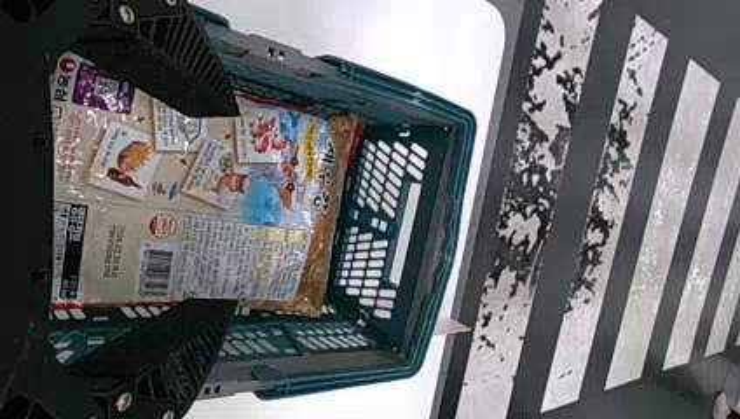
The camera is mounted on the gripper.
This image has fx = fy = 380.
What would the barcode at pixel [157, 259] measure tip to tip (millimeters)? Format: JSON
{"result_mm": 31}

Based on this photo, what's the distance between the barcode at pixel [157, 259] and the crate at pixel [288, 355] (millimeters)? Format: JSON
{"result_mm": 110}

